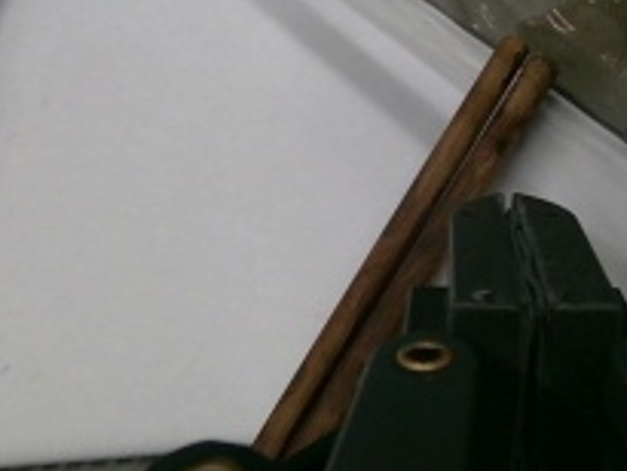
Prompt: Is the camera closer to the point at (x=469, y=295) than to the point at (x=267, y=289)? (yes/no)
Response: Yes

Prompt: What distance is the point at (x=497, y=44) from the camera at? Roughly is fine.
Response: Its depth is about 152 millimetres.

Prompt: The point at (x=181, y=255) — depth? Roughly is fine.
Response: Maybe 157 millimetres.

